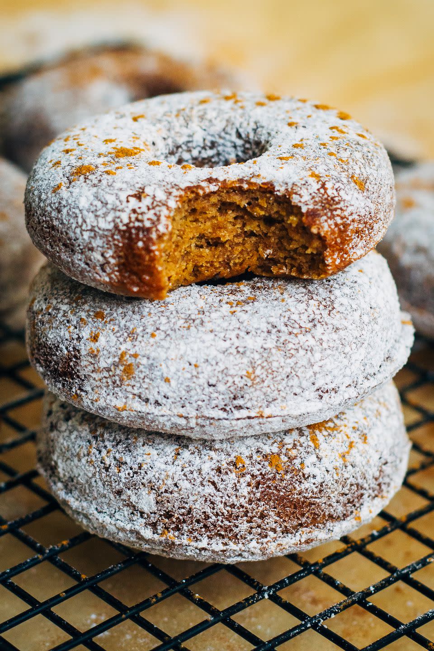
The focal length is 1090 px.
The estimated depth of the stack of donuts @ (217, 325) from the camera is 224 millimeters.
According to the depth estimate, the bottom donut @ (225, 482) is 234 millimeters from the camera.
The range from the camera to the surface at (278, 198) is 221 millimeters.
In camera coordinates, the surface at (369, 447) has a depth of 247 millimeters.
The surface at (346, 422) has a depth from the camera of 246 millimeters.
